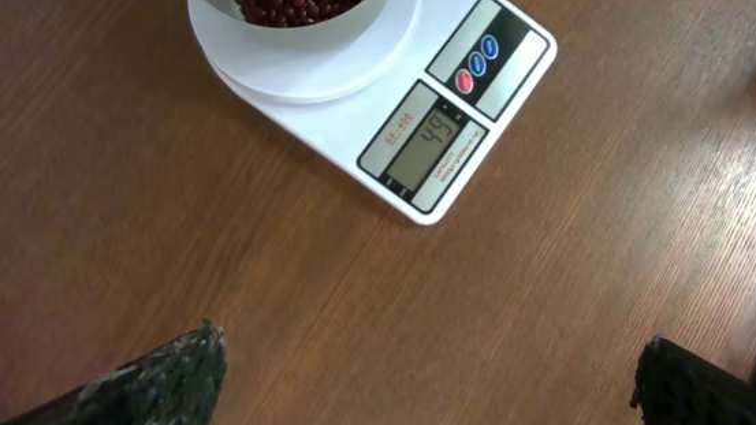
the scale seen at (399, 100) forward offset from the jaw tips along the gripper's pointing direction	21 centimetres
the scale side relative to gripper (left/right)	left
